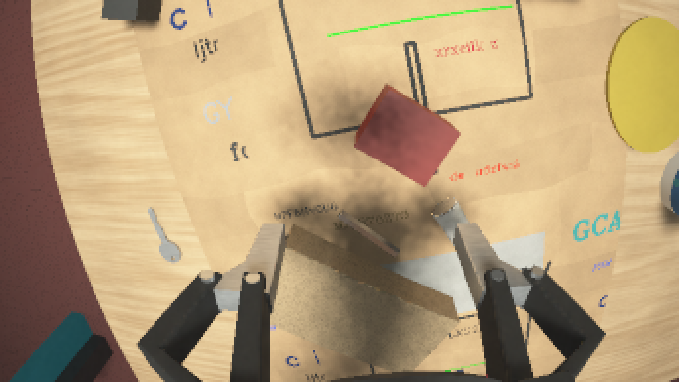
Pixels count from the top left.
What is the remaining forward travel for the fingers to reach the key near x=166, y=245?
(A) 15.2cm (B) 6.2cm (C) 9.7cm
(C) 9.7cm
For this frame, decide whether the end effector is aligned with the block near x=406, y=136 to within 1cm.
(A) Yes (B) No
(B) No
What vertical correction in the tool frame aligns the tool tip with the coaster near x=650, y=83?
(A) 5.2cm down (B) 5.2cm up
(B) 5.2cm up
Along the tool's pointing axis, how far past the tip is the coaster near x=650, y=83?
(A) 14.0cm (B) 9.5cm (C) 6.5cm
(B) 9.5cm
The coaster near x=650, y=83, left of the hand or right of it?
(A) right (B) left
(A) right
